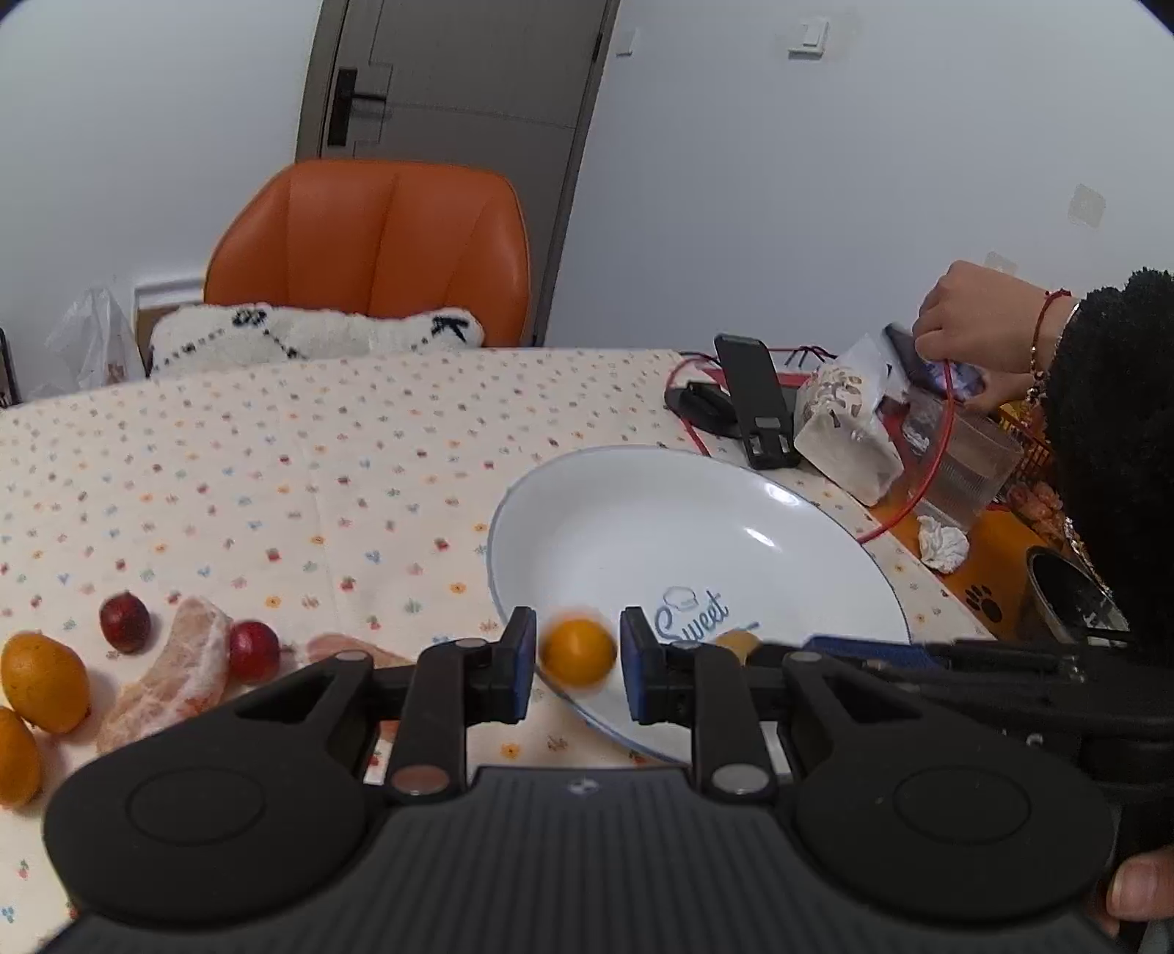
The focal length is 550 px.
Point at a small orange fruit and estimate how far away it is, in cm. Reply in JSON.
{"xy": [577, 654], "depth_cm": 13.6}
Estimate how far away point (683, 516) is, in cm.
31.0
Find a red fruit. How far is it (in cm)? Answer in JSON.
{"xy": [254, 650], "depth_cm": 17.5}
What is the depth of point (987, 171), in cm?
57.5
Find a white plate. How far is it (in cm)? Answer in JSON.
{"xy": [679, 534], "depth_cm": 30.3}
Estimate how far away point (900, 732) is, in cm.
6.2
